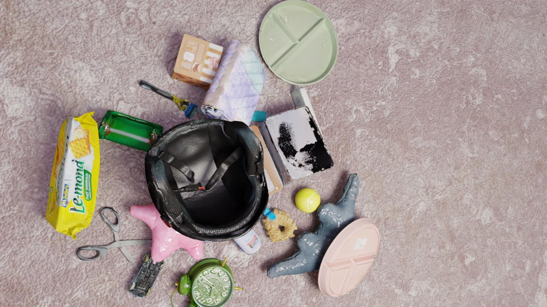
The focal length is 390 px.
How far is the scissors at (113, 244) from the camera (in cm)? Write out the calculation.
Opposite edges: (112, 207), (80, 259)
Physical span across the view ≈ 13.8 cm
Span in the image = sqrt((112 - 80)^2 + (259 - 207)^2) = 61 px
Depth = focal length * physical span / span in the image = 390 * 13.8 / 61 = 88.2 cm
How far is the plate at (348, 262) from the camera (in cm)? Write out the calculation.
Opposite edges: (372, 221), (323, 294)
Physical span across the view ≈ 22.7 cm
Span in the image = sqrt((372 - 323)^2 + (294 - 221)^2) = 88 px
Depth = focal length * physical span / span in the image = 390 * 22.7 / 88 = 100.6 cm
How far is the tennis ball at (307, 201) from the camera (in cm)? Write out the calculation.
Opposite edges: (294, 200), (320, 200)
Physical span across the view ≈ 6.8 cm
Span in the image = 320 - 294 = 26 px
Depth = focal length * physical span / span in the image = 390 * 6.8 / 26 = 102.0 cm
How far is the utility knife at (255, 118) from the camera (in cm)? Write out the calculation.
Opposite edges: (196, 110), (268, 115)
Physical span across the view ≈ 18.2 cm
Span in the image = sqrt((268 - 196)^2 + (115 - 110)^2) = 72 px
Depth = focal length * physical span / span in the image = 390 * 18.2 / 72 = 98.6 cm
